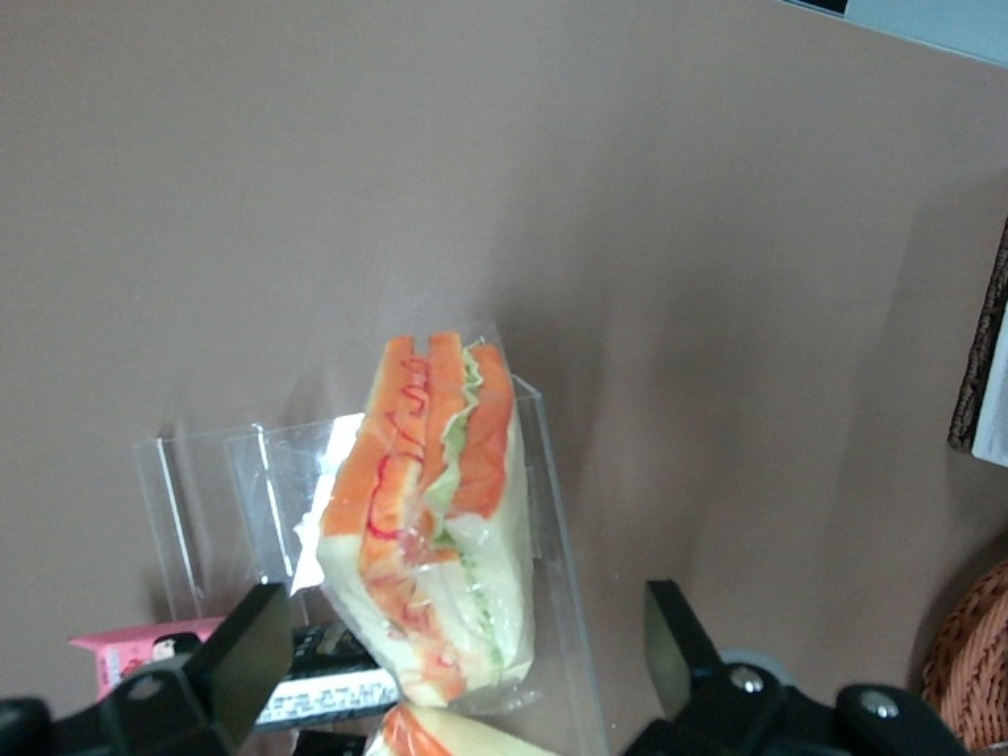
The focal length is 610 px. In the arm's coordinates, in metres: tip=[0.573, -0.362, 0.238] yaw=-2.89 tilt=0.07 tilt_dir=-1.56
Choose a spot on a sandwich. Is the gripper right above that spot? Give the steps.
Sandwich: pixel (424, 506)
Where the gripper would land: (474, 573)
Error right in the image ≈ -0.013 m
Error up in the image ≈ 0.019 m
Image right, in the arm's axes = (cos(yaw), sin(yaw)) = (cos(-2.89), sin(-2.89)) = (-0.969, -0.249)
Image up, in the arm's axes = (-sin(yaw), cos(yaw)) = (0.249, -0.969)
Move = error right × image right + error up × image up = -0.013 × (-0.969, -0.249) + 0.019 × (0.249, -0.969) = (0.017, -0.015) m
New position = tip + move = (0.573, -0.362) + (0.017, -0.015) = (0.590, -0.377) m
Length of the move = √(0.017² + (-0.015)²) = 0.023 m
Lined up (within 0.02 m)? 0.023 ≥ 0.02, so no
